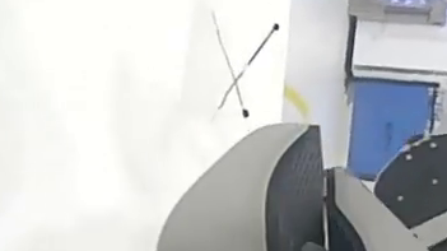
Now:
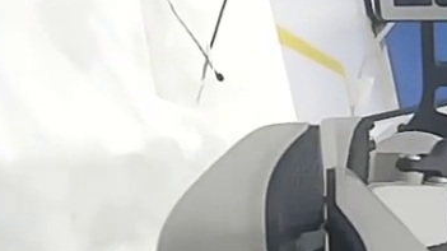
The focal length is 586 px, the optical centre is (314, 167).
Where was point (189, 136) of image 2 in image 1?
[198, 159]
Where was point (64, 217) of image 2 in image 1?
[88, 201]
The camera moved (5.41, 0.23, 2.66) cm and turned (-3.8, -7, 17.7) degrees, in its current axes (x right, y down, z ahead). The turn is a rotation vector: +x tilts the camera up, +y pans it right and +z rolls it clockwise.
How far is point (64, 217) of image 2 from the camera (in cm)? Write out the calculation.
Same point in image 1: (88, 201)
Lens distortion: small
With the camera's turn undone = (88, 201) rotated by (3.8, 7, -17.7) degrees = (181, 216)
Disparity in x = 181 − 64 = 117 px
Pixels from centre = 181 − 314 = -133 px
Depth = (focal length × move right − pixels from centre × move ahead) ÷ disparity = (586 × 5.41 − (-133) × 2.66) ÷ 117 = (3170.26 − (-353.78)) ÷ 117 = 3524.04 ÷ 117 = 30.1 cm
